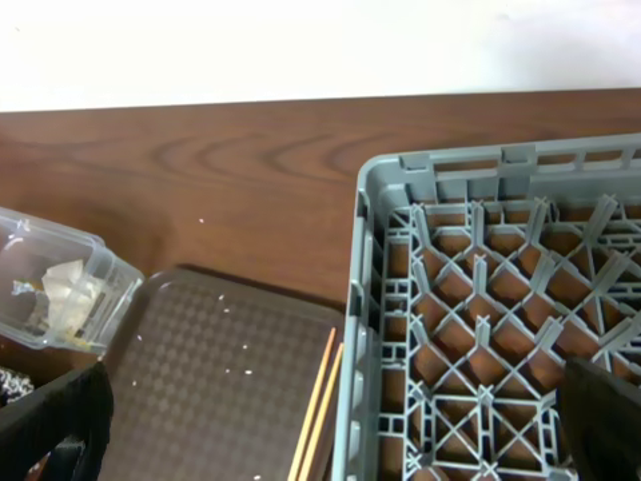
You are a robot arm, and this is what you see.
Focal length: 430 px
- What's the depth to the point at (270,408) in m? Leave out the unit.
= 0.453
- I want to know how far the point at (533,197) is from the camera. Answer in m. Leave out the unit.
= 0.438
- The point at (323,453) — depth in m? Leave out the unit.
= 0.414
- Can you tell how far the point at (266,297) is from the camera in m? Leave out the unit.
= 0.508
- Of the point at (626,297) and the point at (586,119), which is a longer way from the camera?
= point at (586,119)
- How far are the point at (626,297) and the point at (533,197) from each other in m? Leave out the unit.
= 0.127
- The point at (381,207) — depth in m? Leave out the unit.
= 0.464
